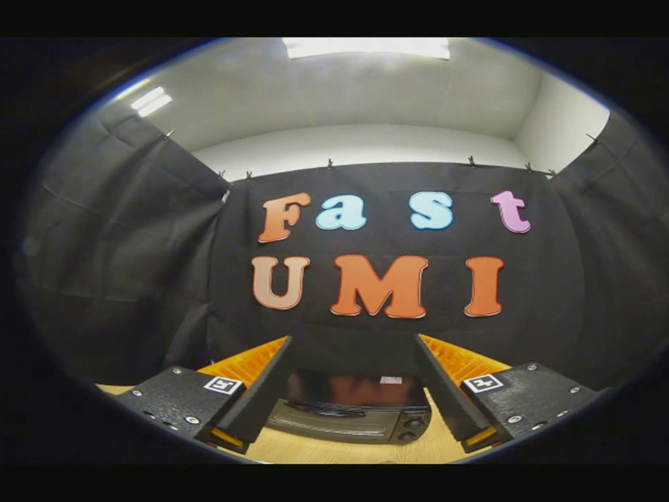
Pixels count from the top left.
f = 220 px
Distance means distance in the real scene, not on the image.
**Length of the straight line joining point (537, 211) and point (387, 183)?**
81.4 centimeters

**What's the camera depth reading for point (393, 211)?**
94.6 centimeters

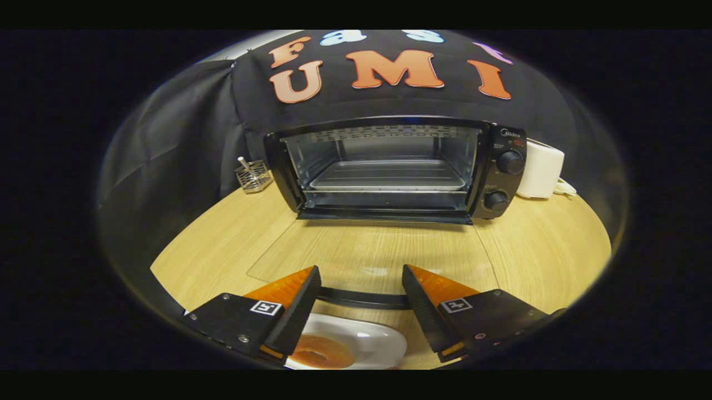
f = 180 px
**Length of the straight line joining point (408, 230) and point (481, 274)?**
13.3 centimeters

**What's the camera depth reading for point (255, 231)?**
30.4 centimeters

